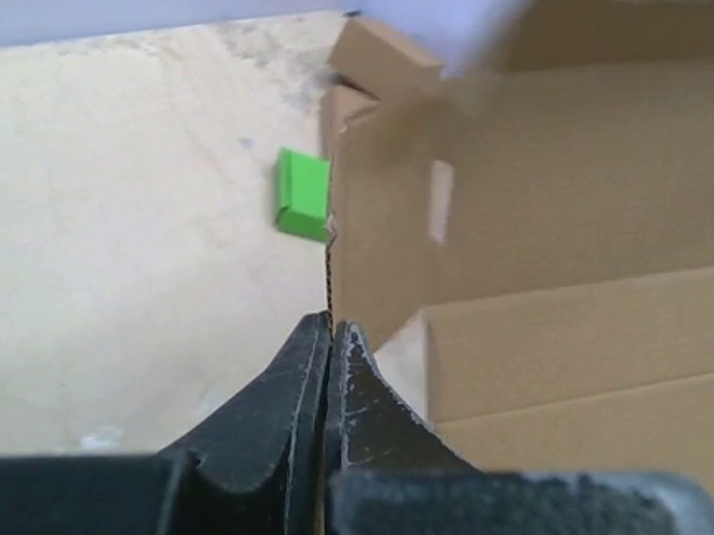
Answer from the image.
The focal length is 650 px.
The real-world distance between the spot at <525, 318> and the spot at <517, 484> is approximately 0.23 m.
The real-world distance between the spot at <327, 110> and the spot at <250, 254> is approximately 0.24 m.
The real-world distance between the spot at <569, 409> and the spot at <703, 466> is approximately 0.09 m.
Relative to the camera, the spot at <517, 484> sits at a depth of 0.03 m.
